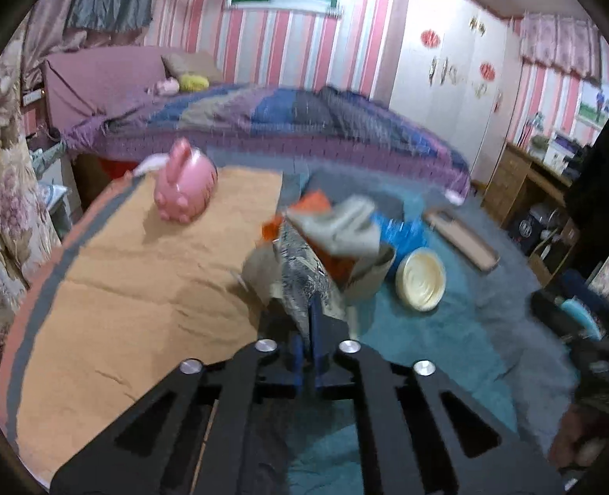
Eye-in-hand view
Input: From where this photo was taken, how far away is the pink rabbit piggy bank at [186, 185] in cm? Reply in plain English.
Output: The depth is 24.4 cm.
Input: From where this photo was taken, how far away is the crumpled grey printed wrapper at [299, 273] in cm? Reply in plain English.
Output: The depth is 12.0 cm.
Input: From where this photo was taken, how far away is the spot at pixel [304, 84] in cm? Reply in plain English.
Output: The depth is 221.7 cm.
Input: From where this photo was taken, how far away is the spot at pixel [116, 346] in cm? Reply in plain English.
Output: The depth is 13.6 cm.
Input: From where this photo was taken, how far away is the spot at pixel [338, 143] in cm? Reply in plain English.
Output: The depth is 80.7 cm.
